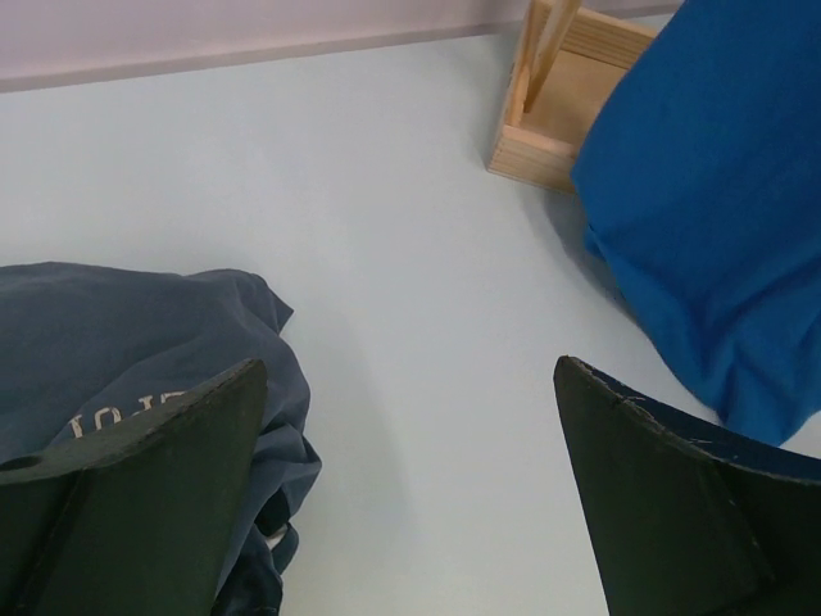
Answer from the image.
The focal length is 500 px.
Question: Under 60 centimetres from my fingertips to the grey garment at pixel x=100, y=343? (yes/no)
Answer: yes

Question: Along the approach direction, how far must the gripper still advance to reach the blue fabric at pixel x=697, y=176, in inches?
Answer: approximately 10.2 inches

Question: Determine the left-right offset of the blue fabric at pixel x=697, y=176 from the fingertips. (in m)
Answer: right by 0.233 metres

